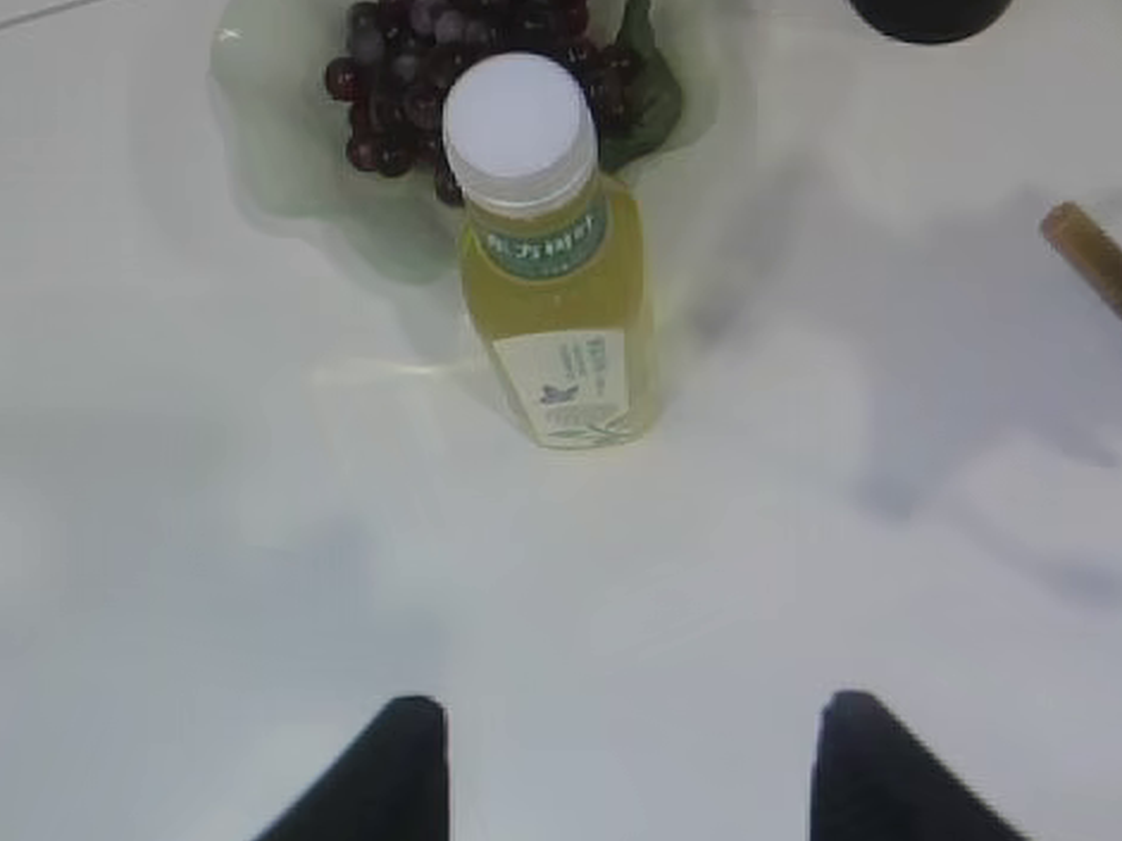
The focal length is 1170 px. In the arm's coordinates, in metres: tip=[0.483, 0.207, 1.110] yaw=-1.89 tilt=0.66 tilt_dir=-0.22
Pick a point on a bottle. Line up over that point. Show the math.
Bottle: at (553, 272)
Spot straight below the gripper: (682, 808)
Offset right in the picture ≈ -0.036 m
Offset up in the picture ≈ 0.154 m
Picture right, in the arm's axes = (cos(yaw), sin(yaw)) = (cos(-1.89), sin(-1.89)) = (-0.314, -0.949)
Picture up, in the arm's axes = (-sin(yaw), cos(yaw)) = (0.949, -0.314)
Move = offset right × picture right + offset up × picture up = -0.036 × (-0.314, -0.949) + 0.154 × (0.949, -0.314) = (0.157, -0.014) m
Target = tip + move = (0.483, 0.207) + (0.157, -0.014) = (0.640, 0.193) m
Length of the move = √(0.157² + (-0.014)²) = 0.158 m
Lined up before the move (within 0.02 m)? 0.158 ≥ 0.02, so no
